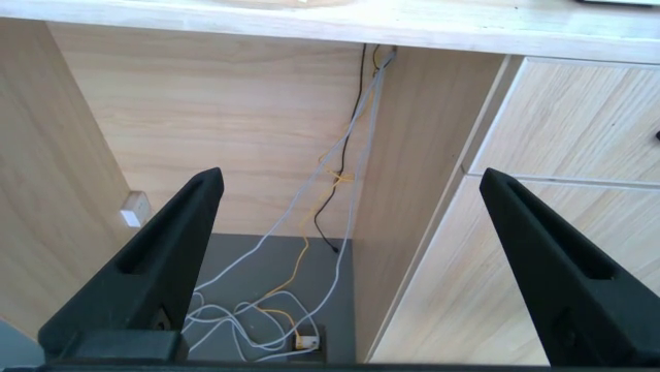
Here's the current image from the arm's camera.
> Is the camera more than 300mm away from the surface at column 302, row 24? (Y/N)
N
> Is the camera more than 1000mm away from the surface at column 371, row 60? (Y/N)
N
> Is the camera more than 420mm away from the surface at column 210, row 97? (Y/N)
Y
> Is the camera more than 600mm away from the surface at column 327, row 247? (Y/N)
Y
> Is the camera more than 1500mm away from the surface at column 89, row 203? (Y/N)
N
> Is the camera more than 500mm away from the surface at column 239, row 42? (Y/N)
Y
> Is the surface at column 167, row 152 less than 400mm away from where the picture was taken? (Y/N)
N
